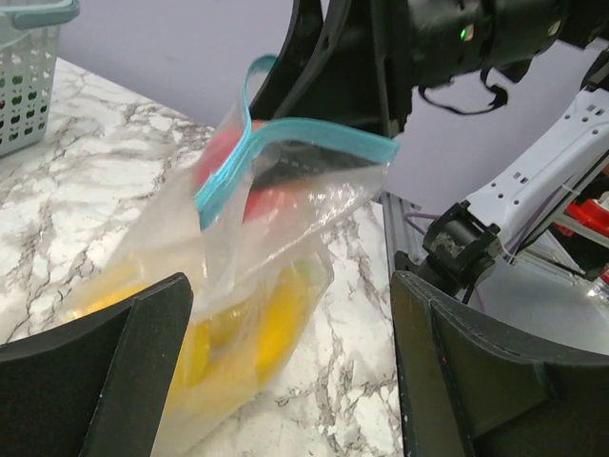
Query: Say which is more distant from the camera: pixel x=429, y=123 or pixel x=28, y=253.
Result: pixel x=429, y=123
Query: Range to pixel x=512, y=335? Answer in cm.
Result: 8.3
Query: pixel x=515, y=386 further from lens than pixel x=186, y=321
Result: no
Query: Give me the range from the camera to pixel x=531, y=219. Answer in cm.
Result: 74.2
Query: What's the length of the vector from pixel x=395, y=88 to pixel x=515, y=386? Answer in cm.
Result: 16.3
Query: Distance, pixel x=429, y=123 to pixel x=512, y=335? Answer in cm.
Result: 67.8
